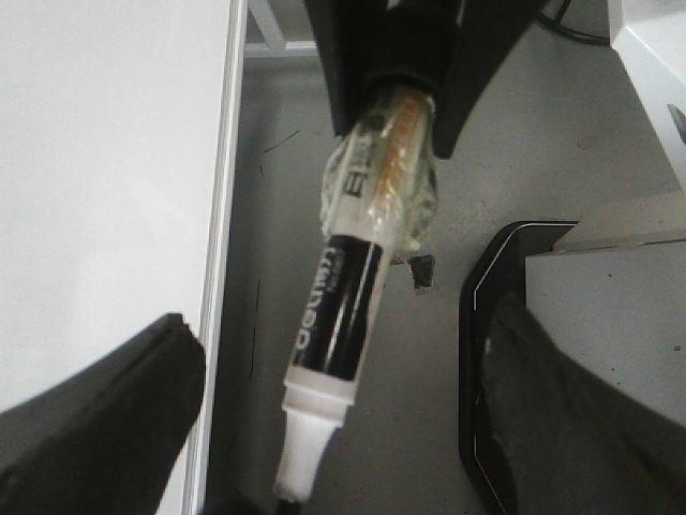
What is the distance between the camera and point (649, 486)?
60 mm

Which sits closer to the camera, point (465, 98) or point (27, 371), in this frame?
point (465, 98)

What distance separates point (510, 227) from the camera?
904 mm

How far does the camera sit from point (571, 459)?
80 mm

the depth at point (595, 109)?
984 mm

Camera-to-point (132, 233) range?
338 mm

